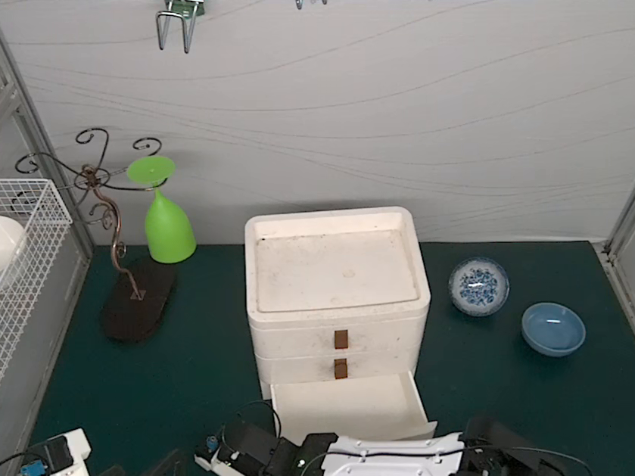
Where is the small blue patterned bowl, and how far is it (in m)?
(480, 287), 1.140 m
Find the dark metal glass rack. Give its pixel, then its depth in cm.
(129, 313), 110.1 cm
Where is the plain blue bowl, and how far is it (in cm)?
(555, 329), 107.6 cm
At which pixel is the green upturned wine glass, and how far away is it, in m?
(169, 237), 0.945 m
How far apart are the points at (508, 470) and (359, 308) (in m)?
0.32
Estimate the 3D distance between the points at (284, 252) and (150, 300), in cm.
37.8
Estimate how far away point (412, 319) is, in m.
0.83
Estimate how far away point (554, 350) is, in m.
1.03
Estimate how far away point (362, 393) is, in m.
0.99
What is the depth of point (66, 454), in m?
0.54
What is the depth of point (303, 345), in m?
0.85
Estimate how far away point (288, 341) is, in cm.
84.1
